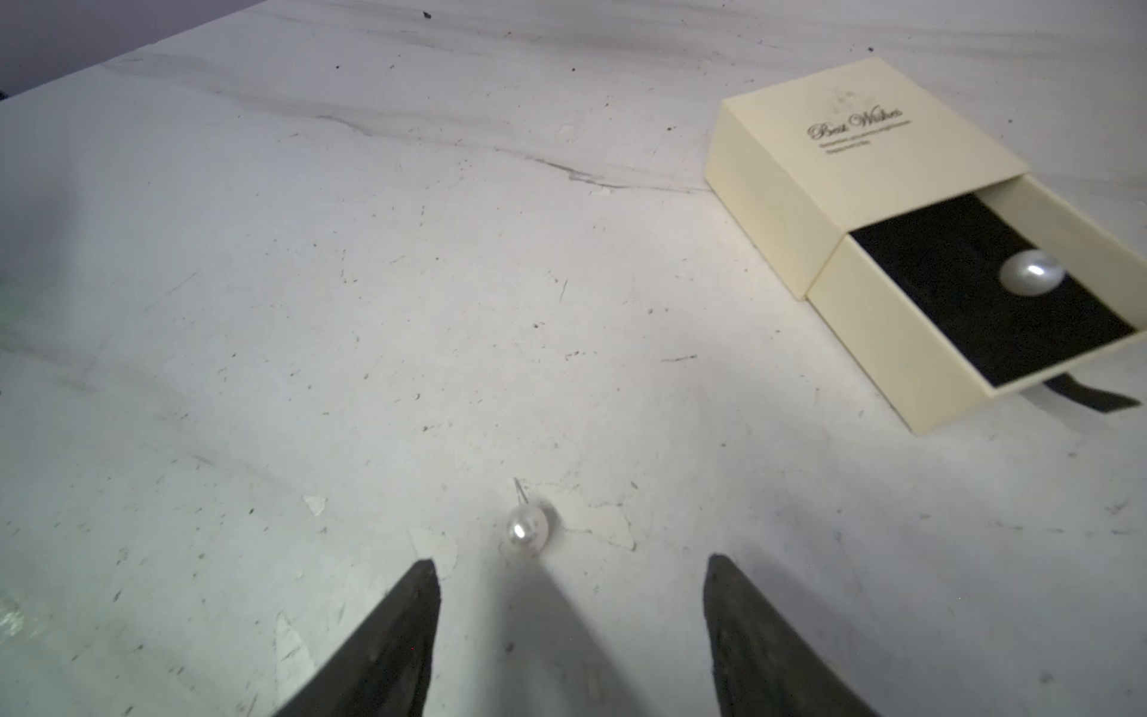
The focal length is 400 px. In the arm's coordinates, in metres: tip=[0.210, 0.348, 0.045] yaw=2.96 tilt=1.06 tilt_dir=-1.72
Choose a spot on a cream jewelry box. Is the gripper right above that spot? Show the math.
Cream jewelry box: pixel (886, 207)
Where the gripper would land: (574, 594)
Error right in the image ≈ 0.110 m
Error up in the image ≈ 0.105 m
Image right, in the arm's axes = (cos(yaw), sin(yaw)) = (cos(2.96), sin(2.96)) = (-0.984, 0.181)
Image up, in the arm's axes = (-sin(yaw), cos(yaw)) = (-0.181, -0.984)
Move = error right · image right + error up · image up = 0.110 · (-0.984, 0.181) + 0.105 · (-0.181, -0.984) = (-0.127, -0.083) m
Target = tip + move = (0.210, 0.348) + (-0.127, -0.083) = (0.083, 0.265) m
Length of the move = √((-0.127)² + (-0.083)²) = 0.152 m
Lined up (within 0.02 m)? 0.152 ≥ 0.02, so no
